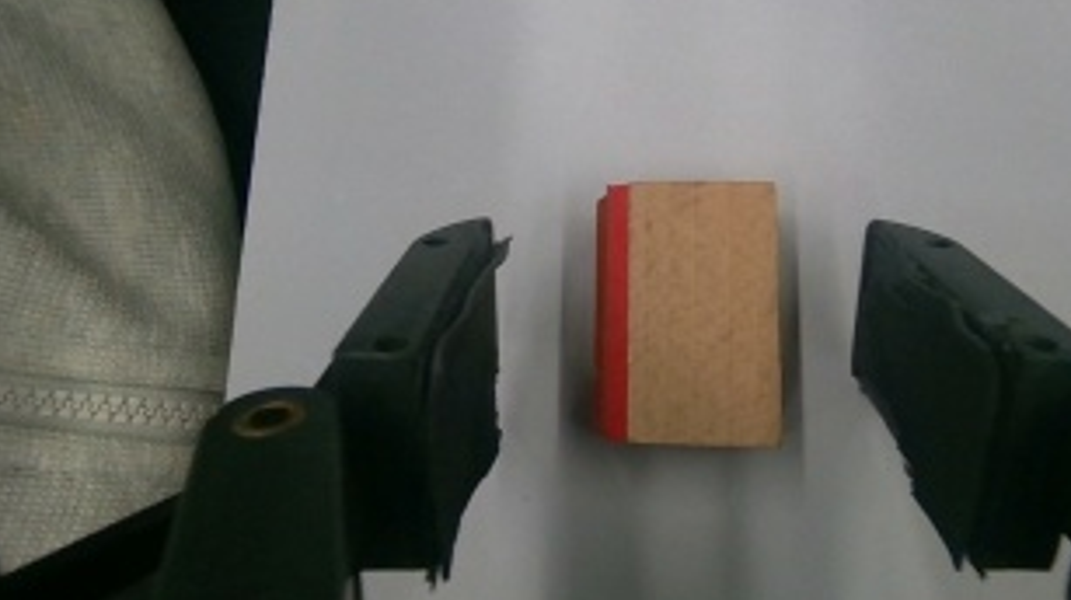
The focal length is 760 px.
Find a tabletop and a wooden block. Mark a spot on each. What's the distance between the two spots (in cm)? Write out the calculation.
Tabletop: at (922, 19), depth ≈ 12.1 cm
Wooden block: at (688, 315), depth ≈ 10.2 cm
Difference across the image ≈ 6.0 cm
Depth difference = 12.1 − 10.2 = 1.9 cm
Distance = √(difference across the image² + depth difference²) = √(6.0² + 1.9²) = 6.3 cm
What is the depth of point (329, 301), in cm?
12.4
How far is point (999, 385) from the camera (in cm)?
6.5
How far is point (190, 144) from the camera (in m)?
0.20
